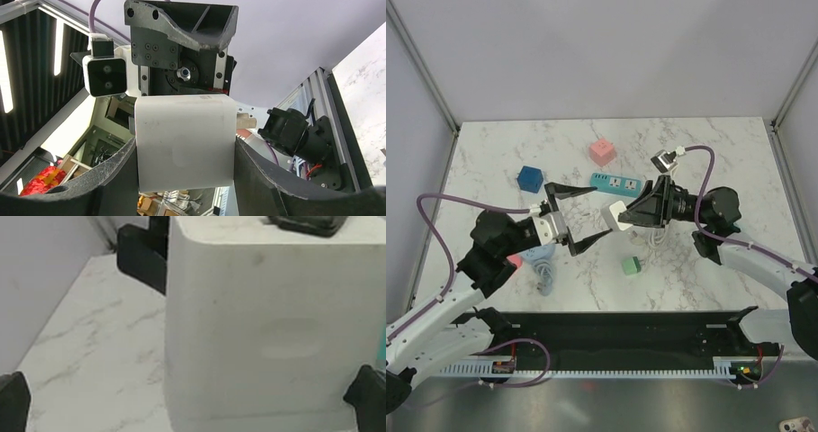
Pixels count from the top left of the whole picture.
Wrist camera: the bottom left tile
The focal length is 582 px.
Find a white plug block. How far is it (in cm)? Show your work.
Position in the image: (280, 320)
Edges: (164, 318), (383, 330)
Size in pixels = √((383 - 164)² + (330 - 318)²) = 219 px
Real size ≈ 5.5 cm
Distance = focal length · real size / size in pixels = 582 · 5.5 / 219 = 14.6 cm
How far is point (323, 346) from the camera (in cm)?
14.3
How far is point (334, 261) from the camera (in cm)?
13.3
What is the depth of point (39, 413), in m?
0.743
